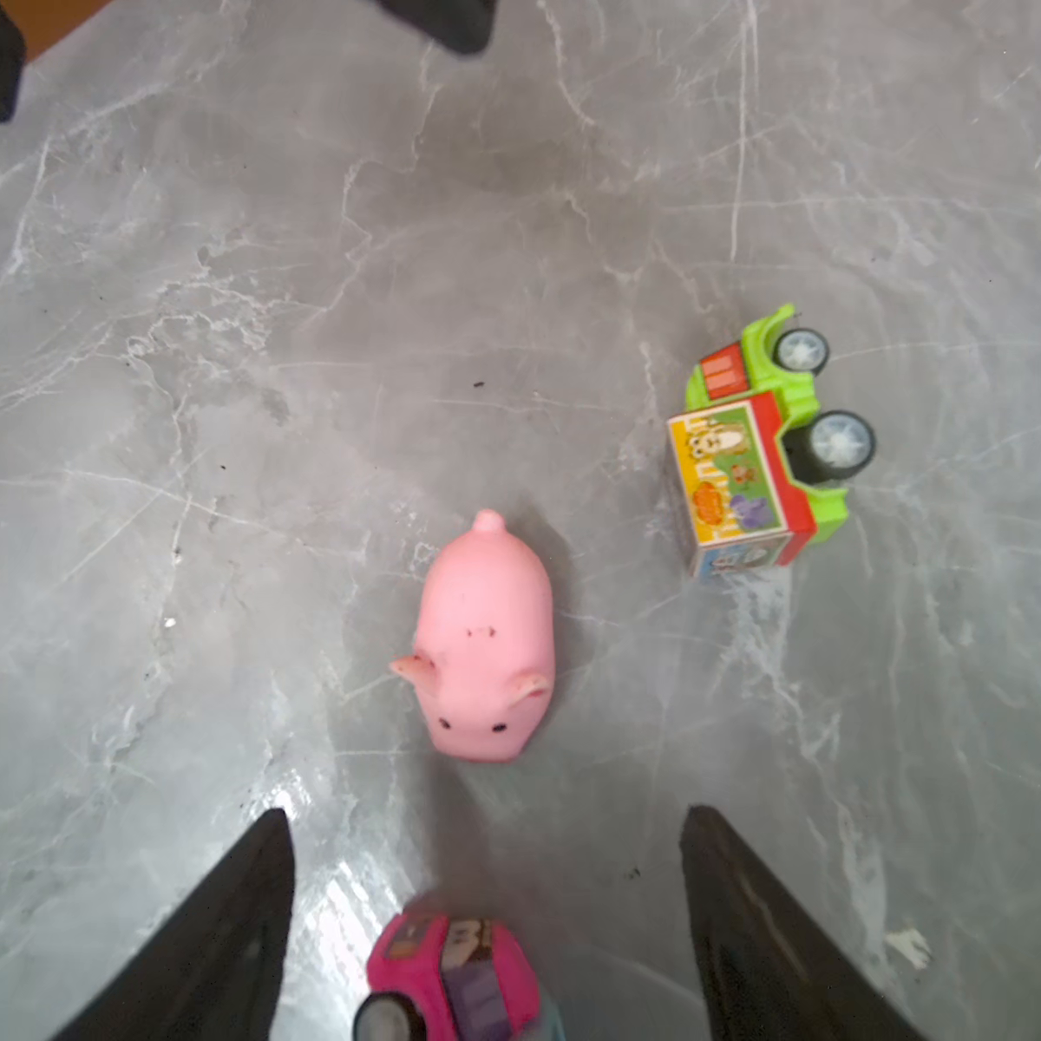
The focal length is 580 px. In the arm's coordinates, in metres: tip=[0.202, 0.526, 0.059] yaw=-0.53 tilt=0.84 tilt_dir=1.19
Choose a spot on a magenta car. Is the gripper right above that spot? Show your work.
Magenta car: pixel (455, 978)
Going straight down, the gripper lands at: (509, 806)
Offset right in the image: about -0.007 m
Offset up in the image: about -0.023 m
Image right, in the arm's axes = (cos(yaw), sin(yaw)) = (cos(-0.53), sin(-0.53)) = (0.863, -0.506)
Image up, in the arm's axes = (-sin(yaw), cos(yaw)) = (0.506, 0.863)
Move = offset right * image right + offset up * image up = -0.007 * (0.863, -0.506) + (-0.023) * (0.506, 0.863) = (-0.018, -0.016) m
Target = tip + move = (0.202, 0.526) + (-0.018, -0.016) = (0.184, 0.510) m
Length of the move = sqrt((-0.018)^2 + (-0.016)^2) = 0.024 m
Lined up (within 0.02 m)? 0.024 >= 0.02, so no
